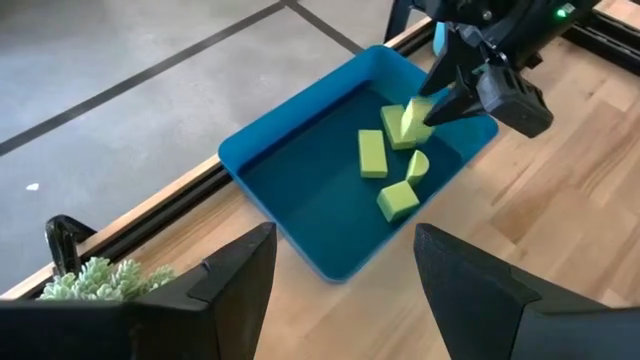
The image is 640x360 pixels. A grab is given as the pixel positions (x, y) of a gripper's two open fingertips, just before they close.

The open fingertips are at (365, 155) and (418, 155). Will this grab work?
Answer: No

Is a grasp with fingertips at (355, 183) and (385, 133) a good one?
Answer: No

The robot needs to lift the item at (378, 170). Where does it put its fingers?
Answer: [[356, 129], [378, 188]]

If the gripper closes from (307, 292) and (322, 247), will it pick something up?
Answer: Yes

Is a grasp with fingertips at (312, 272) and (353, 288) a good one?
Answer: No

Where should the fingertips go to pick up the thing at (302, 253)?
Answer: [[313, 289], [325, 258]]

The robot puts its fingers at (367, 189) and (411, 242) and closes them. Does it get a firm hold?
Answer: Yes

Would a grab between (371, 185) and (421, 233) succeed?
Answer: Yes

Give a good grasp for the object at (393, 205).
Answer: [[374, 189], [415, 231]]

